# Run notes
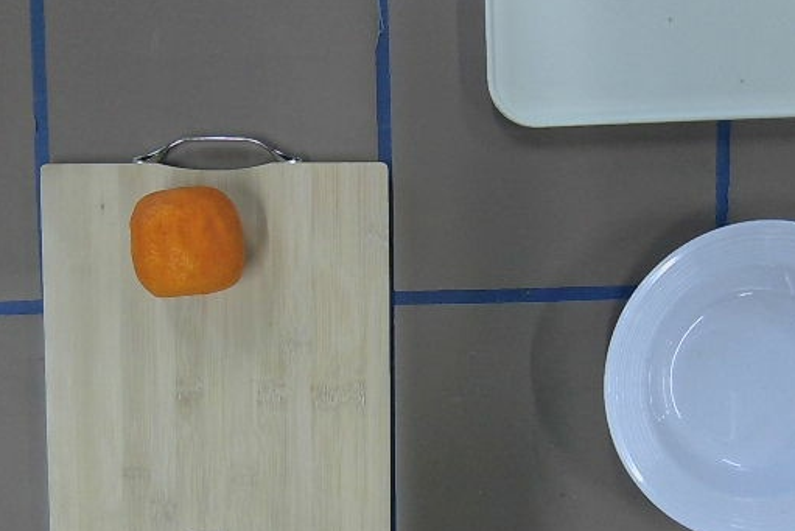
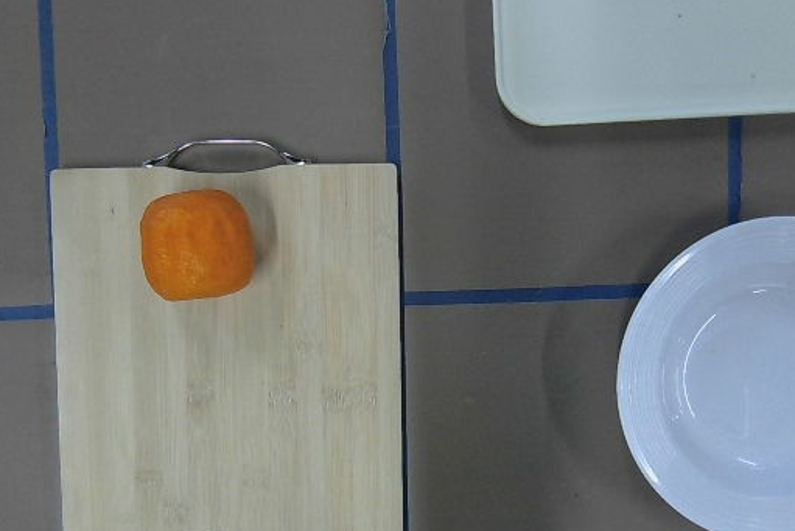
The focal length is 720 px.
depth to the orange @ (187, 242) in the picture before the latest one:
432 mm
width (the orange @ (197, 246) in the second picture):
68 mm
